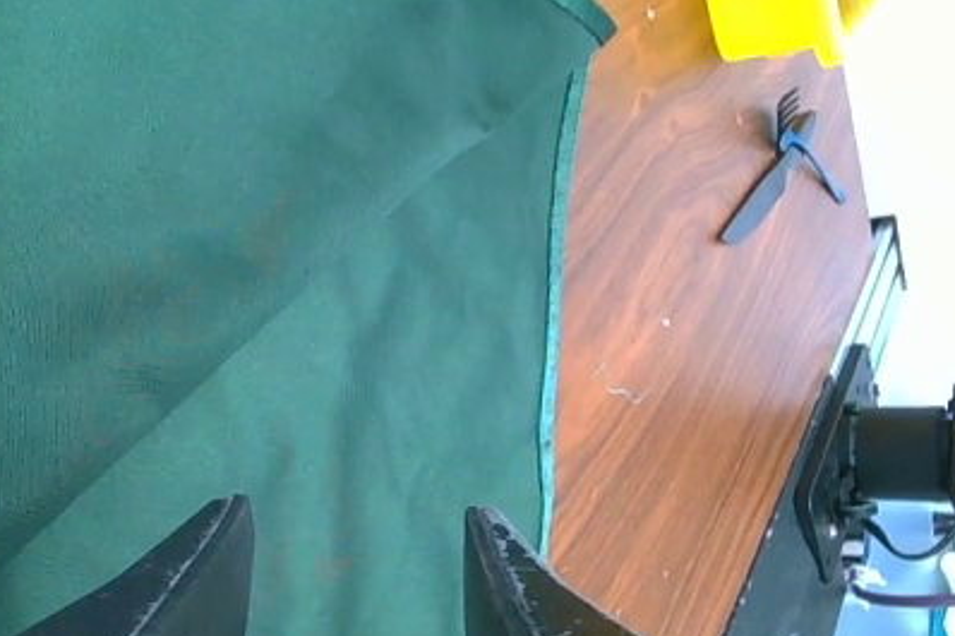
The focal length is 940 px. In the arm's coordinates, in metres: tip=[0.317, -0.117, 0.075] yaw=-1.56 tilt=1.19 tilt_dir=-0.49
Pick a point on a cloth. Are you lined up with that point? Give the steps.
Cloth: pixel (176, 207)
Going straight down, the gripper lands at: (111, 512)
Gap right in the image ≈ 0.013 m
Gap up in the image ≈ 0.067 m
Image right, in the arm's axes = (cos(yaw), sin(yaw)) = (cos(-1.56), sin(-1.56)) = (0.011, -1.000)
Image up, in the arm's axes = (-sin(yaw), cos(yaw)) = (1.000, 0.011)
Move = gap right · image right + gap up · image up = 0.013 · (0.011, -1.000) + 0.067 · (1.000, 0.011) = (0.067, -0.012) m
Goal = tip + move = (0.317, -0.117) + (0.067, -0.012) = (0.384, -0.129) m
Length of the move = √(0.067² + (-0.012)²) = 0.068 m
Lined up (within 0.02 m)? 0.068 ≥ 0.02, so no
